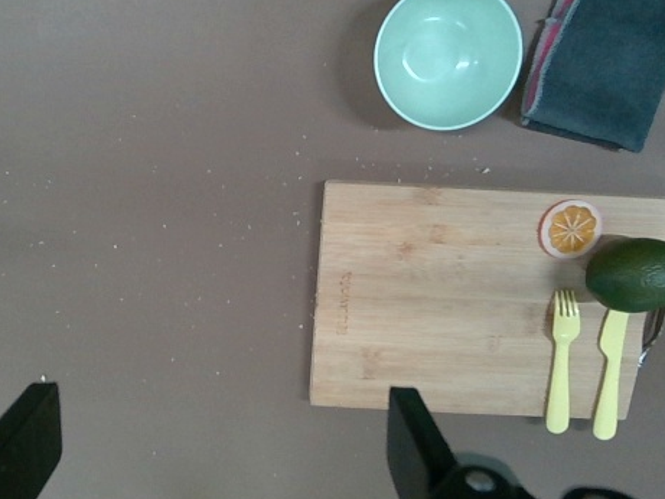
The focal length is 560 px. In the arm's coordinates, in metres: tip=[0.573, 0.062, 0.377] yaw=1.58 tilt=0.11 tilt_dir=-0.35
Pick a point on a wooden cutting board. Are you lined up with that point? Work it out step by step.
Wooden cutting board: at (437, 280)
Going straight down, the gripper lands at: (265, 173)
Error right in the picture ≈ 0.165 m
Error up in the picture ≈ -0.104 m
Picture right, in the arm's axes = (cos(yaw), sin(yaw)) = (cos(1.58), sin(1.58)) = (-0.009, 1.000)
Picture up, in the arm's axes = (-sin(yaw), cos(yaw)) = (-1.000, -0.009)
Move = error right · picture right + error up · picture up = 0.165 · (-0.009, 1.000) + (-0.104) · (-1.000, -0.009) = (0.103, 0.166) m
Goal = tip + move = (0.573, 0.062) + (0.103, 0.166) = (0.676, 0.228) m
Distance to move = √(0.103² + 0.166²) = 0.195 m
Lined up (within 0.02 m)? 0.195 ≥ 0.02, so no
